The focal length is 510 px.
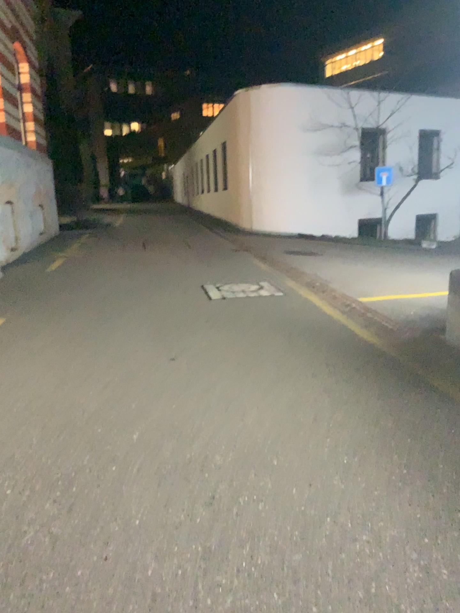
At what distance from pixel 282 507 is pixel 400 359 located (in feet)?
7.83

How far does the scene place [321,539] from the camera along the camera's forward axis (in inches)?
88.6

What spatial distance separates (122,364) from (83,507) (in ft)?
6.40

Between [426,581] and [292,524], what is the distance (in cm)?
59

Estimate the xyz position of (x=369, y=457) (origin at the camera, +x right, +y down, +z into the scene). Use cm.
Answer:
(80, 90, 292)

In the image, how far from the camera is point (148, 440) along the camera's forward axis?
3123 mm

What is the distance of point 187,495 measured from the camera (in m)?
2.57

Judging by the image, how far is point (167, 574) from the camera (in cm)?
205

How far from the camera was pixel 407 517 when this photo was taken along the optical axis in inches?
94.4

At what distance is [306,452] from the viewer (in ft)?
9.75

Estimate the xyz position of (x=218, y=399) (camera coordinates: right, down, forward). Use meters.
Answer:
(-0.08, 0.72, 3.69)

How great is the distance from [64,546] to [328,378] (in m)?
2.43

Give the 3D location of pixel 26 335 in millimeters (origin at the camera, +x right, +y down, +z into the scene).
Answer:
(-1969, 345, 4992)

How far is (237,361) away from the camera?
4430 millimetres

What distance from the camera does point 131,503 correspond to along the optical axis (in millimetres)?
2508

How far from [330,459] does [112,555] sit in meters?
1.31

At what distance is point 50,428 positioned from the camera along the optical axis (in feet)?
10.8
